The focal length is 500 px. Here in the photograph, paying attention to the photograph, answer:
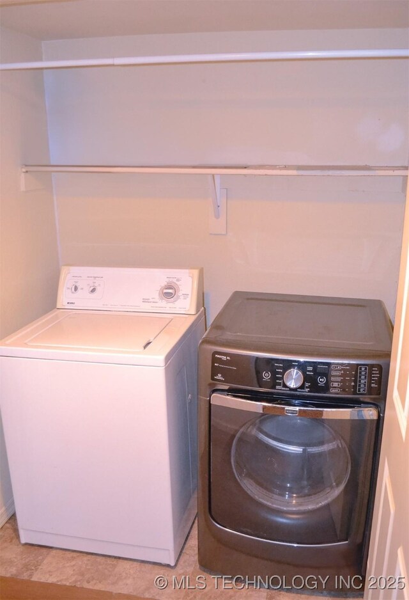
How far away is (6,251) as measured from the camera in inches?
81.4

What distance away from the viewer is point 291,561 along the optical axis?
177 cm

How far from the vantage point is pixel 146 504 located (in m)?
1.86

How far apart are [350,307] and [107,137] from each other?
4.40 ft

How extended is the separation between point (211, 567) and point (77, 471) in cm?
62

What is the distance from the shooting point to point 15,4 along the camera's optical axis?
1.66 m

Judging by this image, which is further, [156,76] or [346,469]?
[156,76]

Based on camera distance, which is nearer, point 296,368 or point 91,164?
point 296,368

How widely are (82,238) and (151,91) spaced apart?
30.2 inches

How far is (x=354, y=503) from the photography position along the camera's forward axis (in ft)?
5.48

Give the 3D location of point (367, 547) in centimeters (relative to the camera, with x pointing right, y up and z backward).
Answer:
(56, -84, -170)

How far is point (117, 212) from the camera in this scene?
2410mm

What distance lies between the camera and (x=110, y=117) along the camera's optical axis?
2293mm

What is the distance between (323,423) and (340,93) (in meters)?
1.33

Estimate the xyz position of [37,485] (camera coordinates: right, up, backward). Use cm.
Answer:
(-65, -72, -193)

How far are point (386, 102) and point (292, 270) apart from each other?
31.0 inches

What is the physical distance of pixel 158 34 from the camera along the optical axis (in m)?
2.14

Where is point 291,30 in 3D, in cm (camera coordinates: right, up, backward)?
(35, 109, -203)

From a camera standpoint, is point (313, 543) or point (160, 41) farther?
point (160, 41)

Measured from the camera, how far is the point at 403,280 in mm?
1189

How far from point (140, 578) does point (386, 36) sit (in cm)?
230
